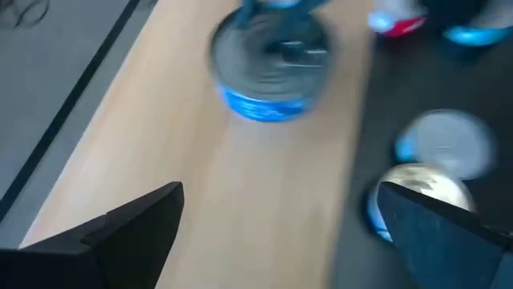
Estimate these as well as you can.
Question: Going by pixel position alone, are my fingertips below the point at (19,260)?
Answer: no

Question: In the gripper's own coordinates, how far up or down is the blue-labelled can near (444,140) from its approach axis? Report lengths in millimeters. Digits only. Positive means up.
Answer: -37

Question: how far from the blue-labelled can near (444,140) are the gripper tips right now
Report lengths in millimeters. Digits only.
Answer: 271

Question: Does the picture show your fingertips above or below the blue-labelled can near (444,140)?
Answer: below

